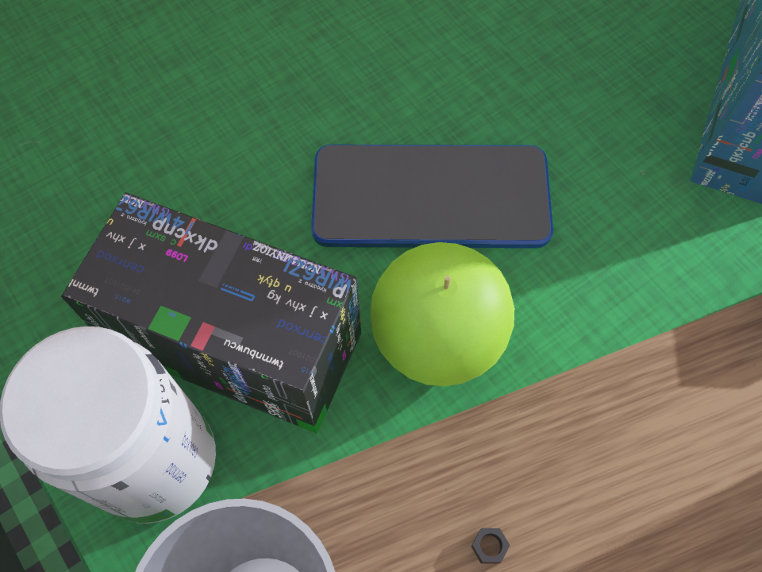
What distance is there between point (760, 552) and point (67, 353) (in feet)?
1.124

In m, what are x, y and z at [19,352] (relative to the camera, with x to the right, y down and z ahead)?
(-0.202, 0.037, 0.448)

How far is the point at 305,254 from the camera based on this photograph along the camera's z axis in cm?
47.2

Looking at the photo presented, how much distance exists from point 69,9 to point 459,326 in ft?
1.204

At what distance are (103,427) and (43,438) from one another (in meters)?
0.023

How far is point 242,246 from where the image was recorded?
388mm

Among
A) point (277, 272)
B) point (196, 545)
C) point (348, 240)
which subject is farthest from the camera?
point (348, 240)

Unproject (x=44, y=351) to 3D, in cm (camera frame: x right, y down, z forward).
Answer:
(-13.5, 2.6, 32.2)

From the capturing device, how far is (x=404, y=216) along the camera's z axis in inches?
18.61

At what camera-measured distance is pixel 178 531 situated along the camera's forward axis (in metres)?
0.328

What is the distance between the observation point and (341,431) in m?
0.429

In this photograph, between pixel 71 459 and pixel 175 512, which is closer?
pixel 71 459

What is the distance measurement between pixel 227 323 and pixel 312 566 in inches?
4.55

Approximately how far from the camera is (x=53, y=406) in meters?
0.313

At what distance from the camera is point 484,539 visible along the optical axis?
1.329 feet

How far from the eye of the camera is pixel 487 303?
38.9cm

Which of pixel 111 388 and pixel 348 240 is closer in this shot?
pixel 111 388
